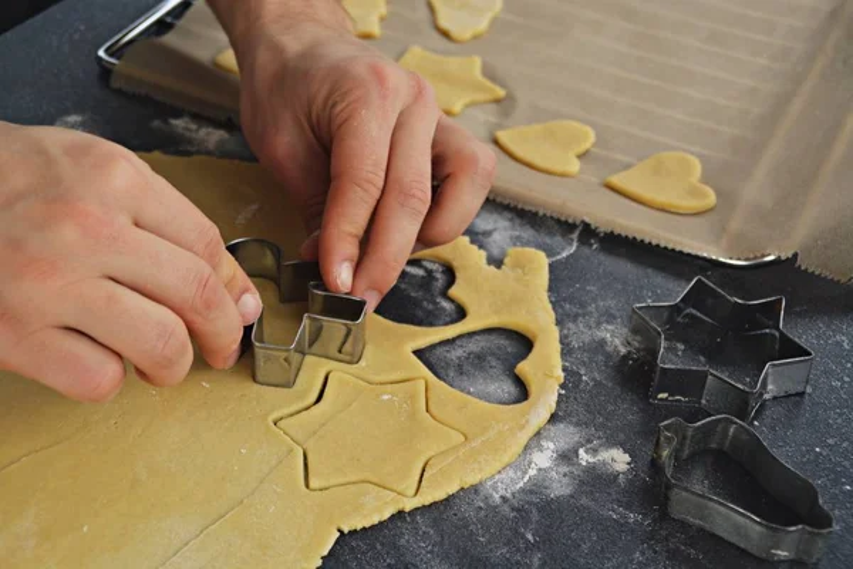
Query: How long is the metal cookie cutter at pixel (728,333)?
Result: 0.075 meters.
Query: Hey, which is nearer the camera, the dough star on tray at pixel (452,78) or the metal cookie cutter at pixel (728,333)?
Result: The metal cookie cutter.
